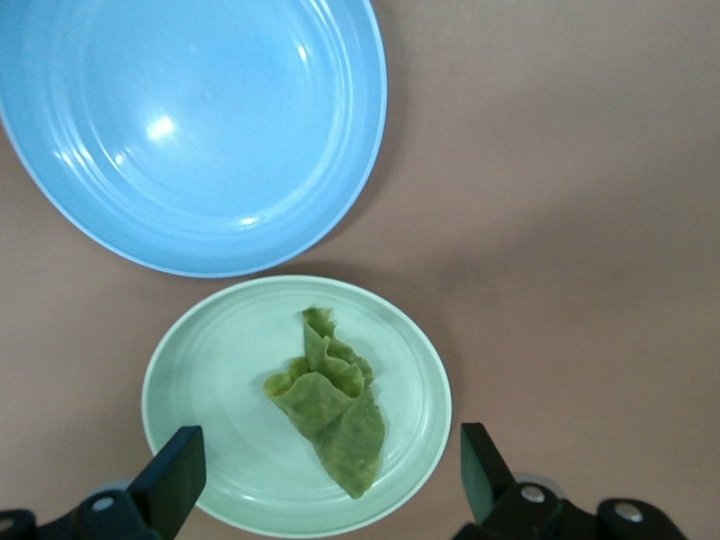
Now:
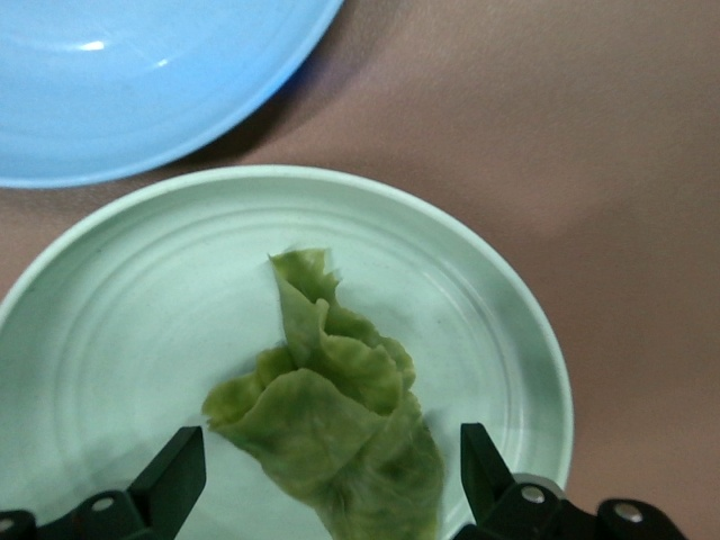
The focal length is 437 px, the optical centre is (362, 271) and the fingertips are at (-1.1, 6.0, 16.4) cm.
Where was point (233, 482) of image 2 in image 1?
[269, 427]
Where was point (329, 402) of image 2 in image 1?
[326, 389]
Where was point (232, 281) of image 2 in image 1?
[279, 320]
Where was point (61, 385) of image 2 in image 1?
[182, 370]
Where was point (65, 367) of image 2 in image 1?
[185, 360]
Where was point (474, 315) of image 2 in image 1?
[407, 350]
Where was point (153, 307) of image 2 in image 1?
[235, 330]
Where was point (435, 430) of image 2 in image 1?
[382, 408]
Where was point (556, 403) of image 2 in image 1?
[445, 400]
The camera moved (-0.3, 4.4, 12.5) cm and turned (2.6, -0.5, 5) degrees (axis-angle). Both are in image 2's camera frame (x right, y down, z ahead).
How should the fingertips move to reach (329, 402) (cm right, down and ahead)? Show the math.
Match in image 1: (326, 389)
Lens distortion: small, but the point shifts too little to triangulate reliably
Depth ≈ 12.8 cm
Right of the camera = (x - centre x) · depth / focal length = (329 - 362) · 12.8 / 437 = -1.0 cm
Down from the camera = (y - centre y) · depth / focal length = (402 - 271) · 12.8 / 437 = 3.8 cm
Offset = (right, down, depth) - fingertips = (-1.0, 3.8, 12.8) - (-1.1, 6.0, 16.4) = (0.1, -2.2, -3.6) cm
Between the fingers? no
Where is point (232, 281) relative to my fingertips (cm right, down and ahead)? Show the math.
Match in image 1: (279, 320)
Lens distortion: small
With the camera's turn undone = (279, 320) rotated by (-2.6, 0.5, -5) degrees = (288, 347)
Parallax in y = 347 - 281 = 66 px
Pixels from centre = 347 - 271 = 76 px
Depth = (focal length · move down - pixels from centre · move ahead) / parallax = (437 · 4.4 - 76 · 12.5) / 66 = (1922.8 - 950) / 66 = 972.8 / 66 = 14.7 cm
Right of the camera = (x - centre x) · depth / focal length = (232 - 362) · 14.7 / 437 = -4.4 cm
Down from the camera = (y - centre y) · depth / focal length = (281 - 271) · 14.7 / 437 = 0.3 cm
Offset = (right, down, depth) - fingertips = (-4.4, 0.3, 14.7) - (-1.1, 6.0, 16.4) = (-3.3, -5.7, -1.7) cm
Between the fingers? no
